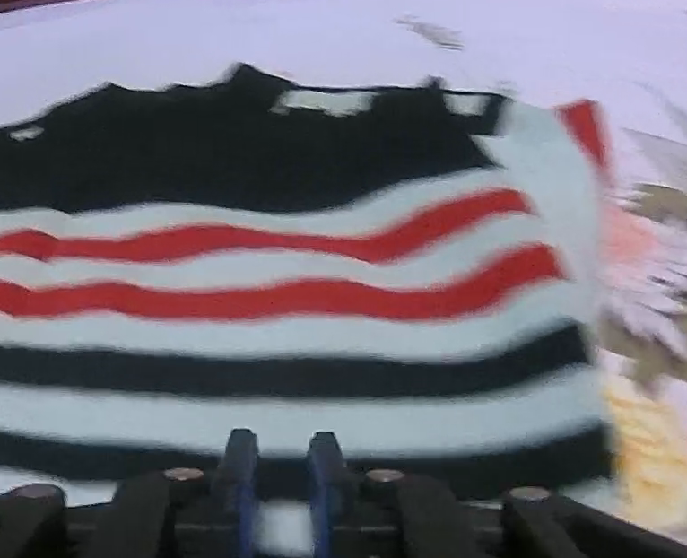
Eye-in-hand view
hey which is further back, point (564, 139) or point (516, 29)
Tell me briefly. Point (516, 29), by depth.
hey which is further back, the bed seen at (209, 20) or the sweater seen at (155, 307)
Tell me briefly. The bed, by depth.
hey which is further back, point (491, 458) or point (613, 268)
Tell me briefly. Point (613, 268), by depth.
